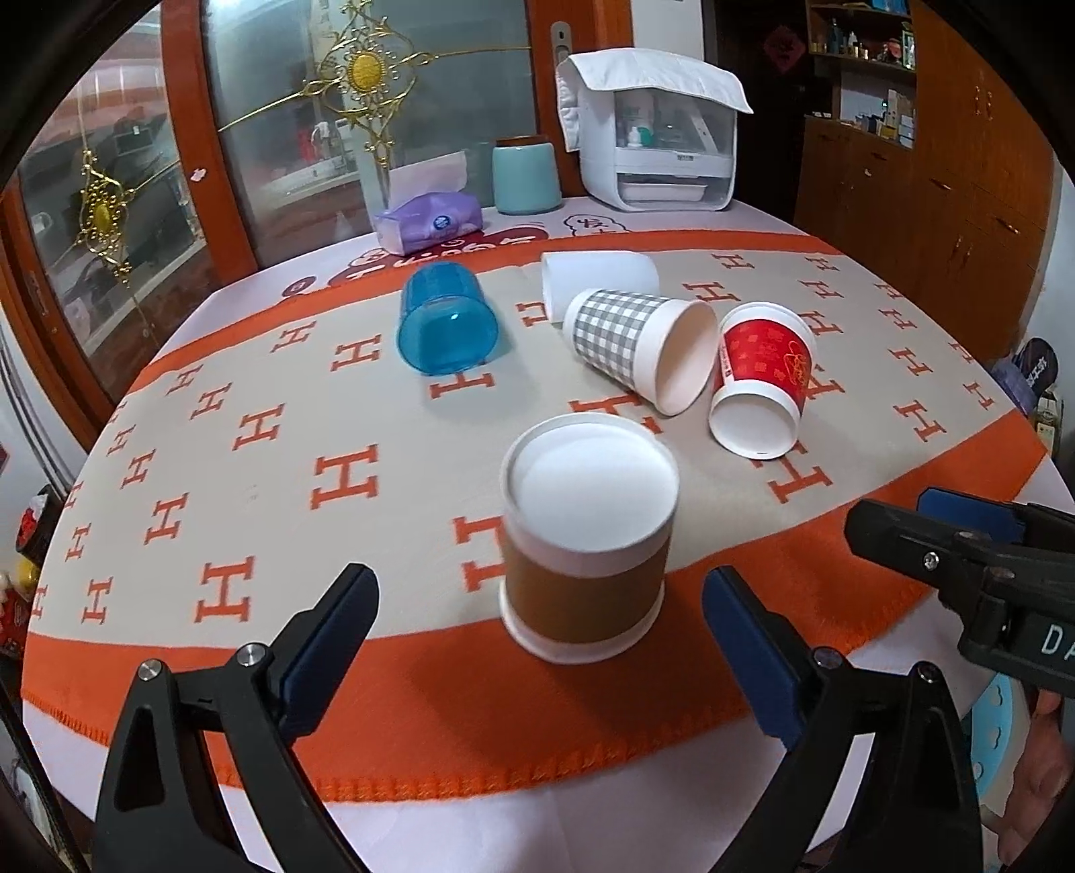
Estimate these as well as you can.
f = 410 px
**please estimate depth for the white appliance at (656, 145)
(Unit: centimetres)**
approx. 49.1 cm

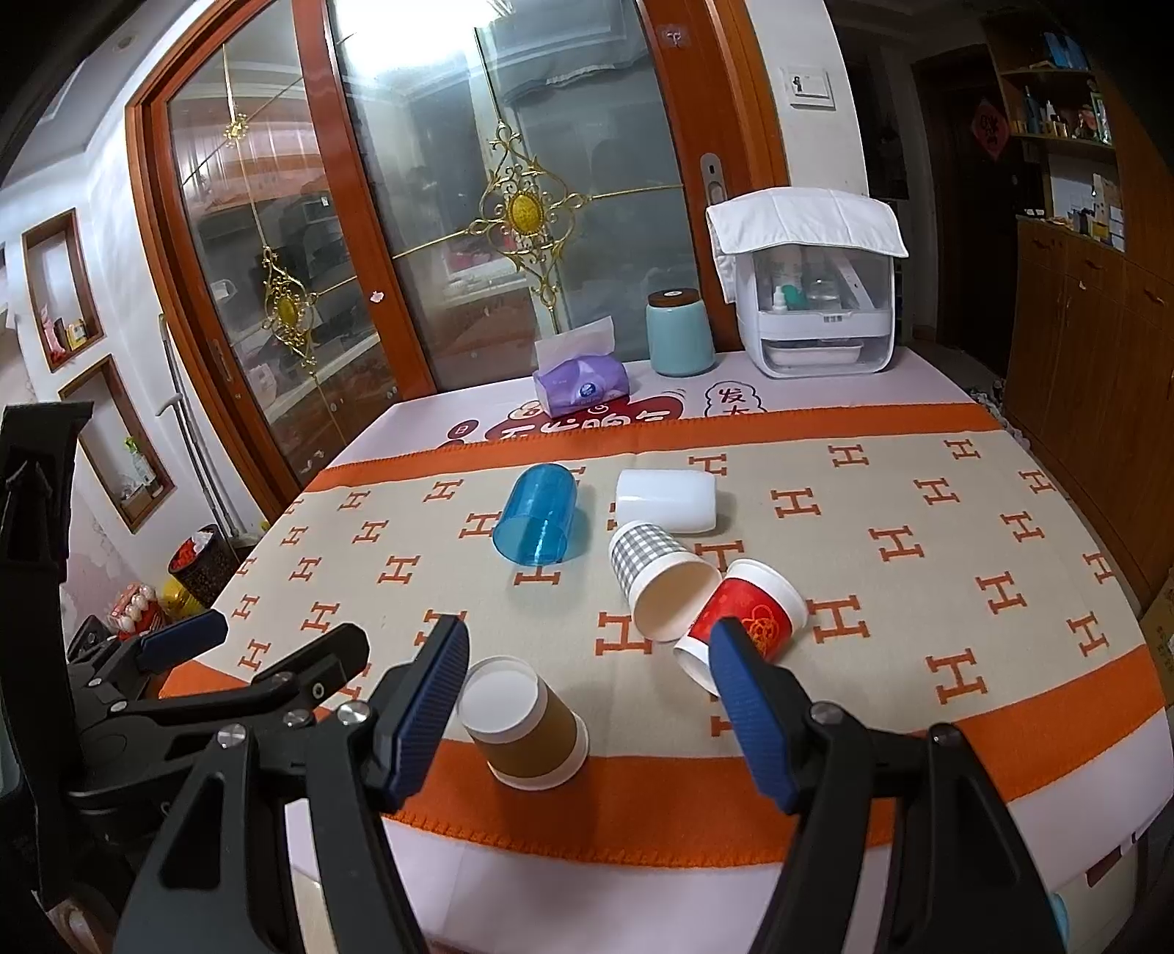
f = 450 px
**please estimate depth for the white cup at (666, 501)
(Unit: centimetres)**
approx. 39.6 cm

